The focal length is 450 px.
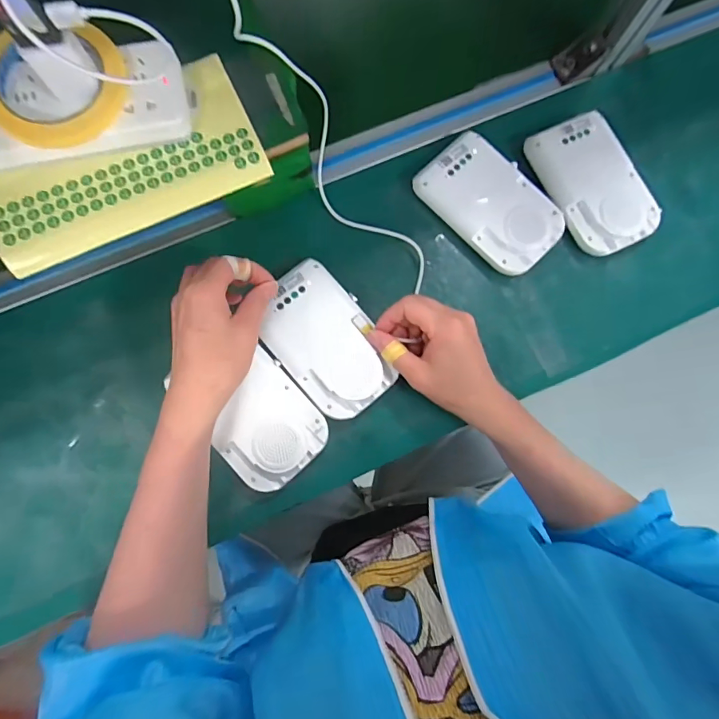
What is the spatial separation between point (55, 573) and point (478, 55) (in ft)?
2.65

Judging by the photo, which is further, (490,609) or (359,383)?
(359,383)

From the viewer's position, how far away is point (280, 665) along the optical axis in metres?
0.30

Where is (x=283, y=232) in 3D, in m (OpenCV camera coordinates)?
(-0.082, -0.137, 0.488)

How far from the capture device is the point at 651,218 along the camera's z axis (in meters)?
0.48

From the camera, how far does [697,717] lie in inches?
8.32

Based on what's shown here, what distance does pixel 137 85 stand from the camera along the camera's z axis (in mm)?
347

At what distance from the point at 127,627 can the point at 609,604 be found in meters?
0.34

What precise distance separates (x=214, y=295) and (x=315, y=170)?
194 mm

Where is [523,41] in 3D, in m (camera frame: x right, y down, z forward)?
(0.236, -0.457, 0.650)

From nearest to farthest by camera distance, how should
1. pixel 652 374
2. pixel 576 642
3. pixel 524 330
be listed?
pixel 576 642
pixel 524 330
pixel 652 374

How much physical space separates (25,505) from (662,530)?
597mm

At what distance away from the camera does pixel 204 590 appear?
395 millimetres

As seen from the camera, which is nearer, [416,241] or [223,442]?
[223,442]

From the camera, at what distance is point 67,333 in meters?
0.46

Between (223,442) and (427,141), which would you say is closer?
(223,442)

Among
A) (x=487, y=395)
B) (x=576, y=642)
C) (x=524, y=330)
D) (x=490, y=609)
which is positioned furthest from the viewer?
(x=524, y=330)

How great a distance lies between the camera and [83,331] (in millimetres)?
460

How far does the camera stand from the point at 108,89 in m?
0.34

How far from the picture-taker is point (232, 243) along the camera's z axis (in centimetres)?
48.2

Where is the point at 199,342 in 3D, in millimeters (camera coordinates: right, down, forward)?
(-122, -13, 345)

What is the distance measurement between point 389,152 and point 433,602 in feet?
1.42

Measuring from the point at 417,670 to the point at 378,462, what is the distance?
0.20 metres
